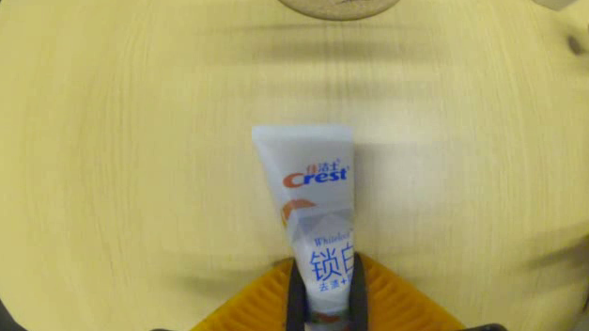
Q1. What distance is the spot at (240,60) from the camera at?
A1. 15.8 centimeters

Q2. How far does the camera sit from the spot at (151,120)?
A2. 16.2 centimeters

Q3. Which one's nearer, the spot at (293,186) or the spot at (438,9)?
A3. the spot at (293,186)

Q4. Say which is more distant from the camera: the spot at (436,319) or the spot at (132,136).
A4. the spot at (132,136)

